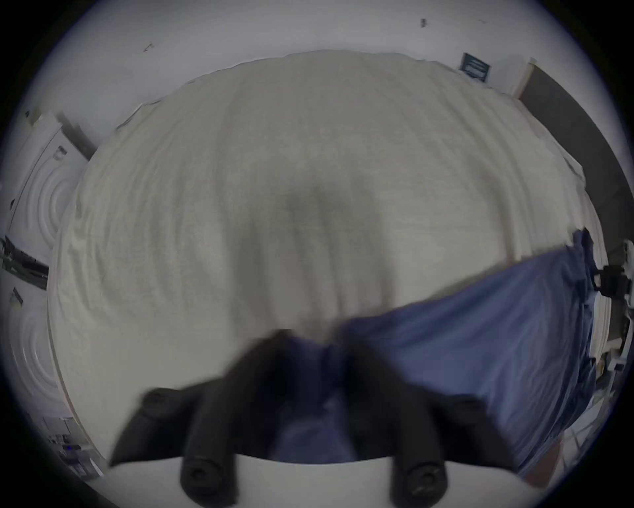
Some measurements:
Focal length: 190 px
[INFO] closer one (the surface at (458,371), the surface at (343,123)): The surface at (458,371)
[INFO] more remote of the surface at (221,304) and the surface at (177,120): The surface at (177,120)
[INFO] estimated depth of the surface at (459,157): 6 in
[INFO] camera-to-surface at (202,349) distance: 4 in
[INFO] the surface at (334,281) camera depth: 5 in
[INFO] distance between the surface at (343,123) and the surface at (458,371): 10 in
